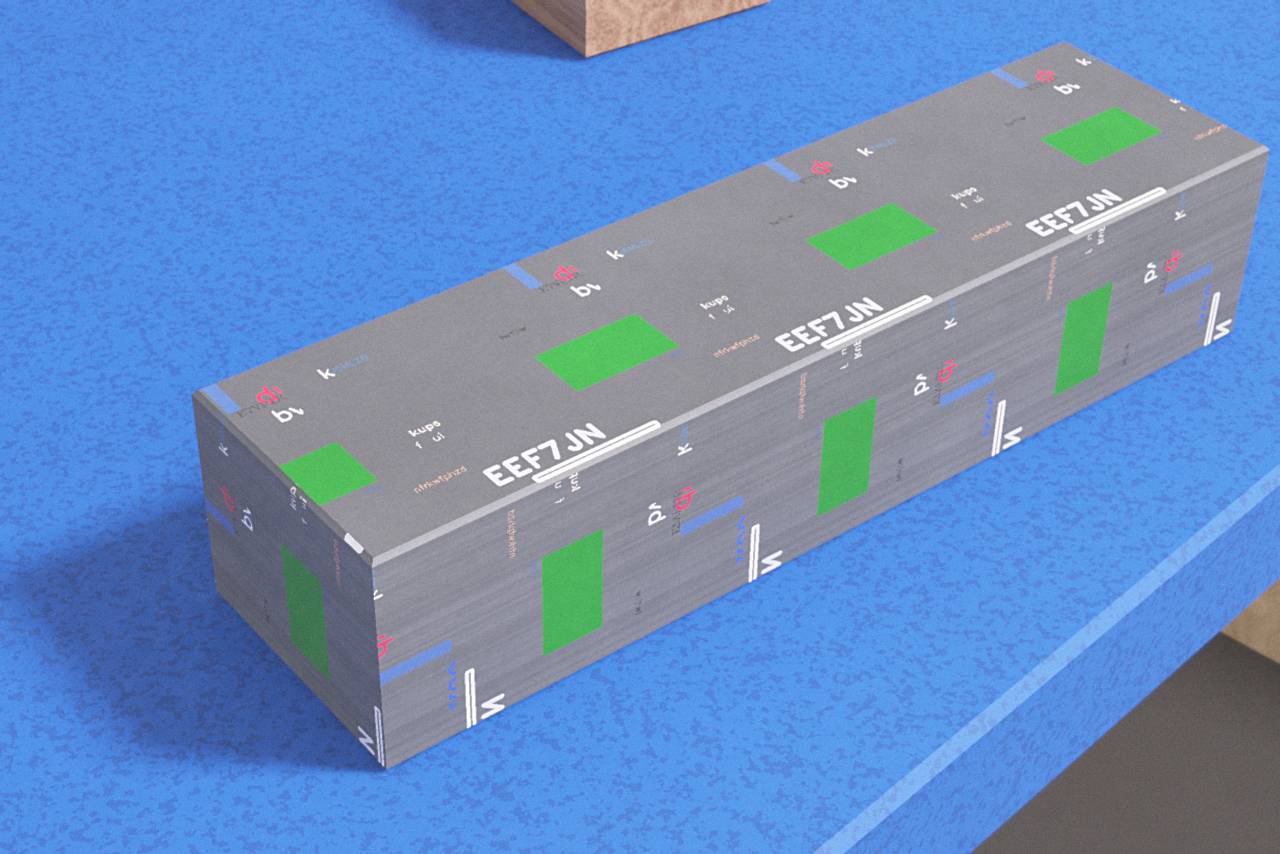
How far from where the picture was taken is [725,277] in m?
0.36

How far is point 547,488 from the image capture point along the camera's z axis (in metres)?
0.32

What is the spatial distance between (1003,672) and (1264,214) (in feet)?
0.48

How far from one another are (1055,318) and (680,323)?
68 millimetres

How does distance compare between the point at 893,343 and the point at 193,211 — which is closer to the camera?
the point at 893,343

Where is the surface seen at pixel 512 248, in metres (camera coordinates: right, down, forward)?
(-0.024, -0.034, 0.438)

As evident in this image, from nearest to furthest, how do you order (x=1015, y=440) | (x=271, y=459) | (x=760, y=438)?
(x=271, y=459) → (x=760, y=438) → (x=1015, y=440)

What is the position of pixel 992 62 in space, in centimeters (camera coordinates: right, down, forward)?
(7.6, -7.8, 49.9)

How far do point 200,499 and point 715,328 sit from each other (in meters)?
0.09

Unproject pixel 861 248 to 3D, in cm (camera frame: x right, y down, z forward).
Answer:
(3.5, -2.8, 36.7)

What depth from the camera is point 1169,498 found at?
381 mm

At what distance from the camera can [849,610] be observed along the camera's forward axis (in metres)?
0.36

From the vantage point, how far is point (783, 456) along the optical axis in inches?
13.81

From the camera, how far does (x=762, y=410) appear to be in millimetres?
342

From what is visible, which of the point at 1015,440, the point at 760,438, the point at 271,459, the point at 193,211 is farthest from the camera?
the point at 193,211

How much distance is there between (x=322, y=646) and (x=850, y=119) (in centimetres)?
19.7

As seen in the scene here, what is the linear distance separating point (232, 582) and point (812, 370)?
93 mm

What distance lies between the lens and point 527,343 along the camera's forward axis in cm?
34.5

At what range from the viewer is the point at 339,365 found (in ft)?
1.11

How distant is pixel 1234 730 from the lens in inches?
55.62

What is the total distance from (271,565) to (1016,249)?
0.13 m

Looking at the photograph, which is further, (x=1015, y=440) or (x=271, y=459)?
(x=1015, y=440)
